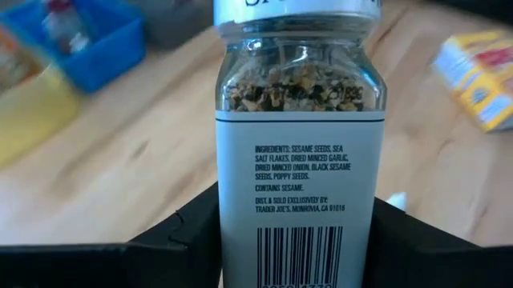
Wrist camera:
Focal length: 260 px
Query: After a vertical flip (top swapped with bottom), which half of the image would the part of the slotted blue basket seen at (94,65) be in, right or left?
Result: Left
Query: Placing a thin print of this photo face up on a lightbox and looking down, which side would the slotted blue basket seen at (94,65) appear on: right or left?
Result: Left
